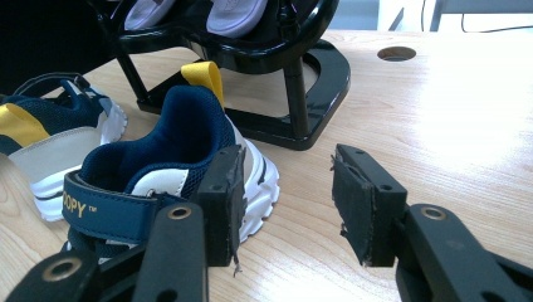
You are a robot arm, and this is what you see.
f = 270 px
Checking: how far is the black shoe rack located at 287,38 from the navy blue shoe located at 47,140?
approximately 21.0 cm
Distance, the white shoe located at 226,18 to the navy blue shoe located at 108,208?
approximately 17.8 cm
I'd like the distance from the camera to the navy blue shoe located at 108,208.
approximately 12.1 cm
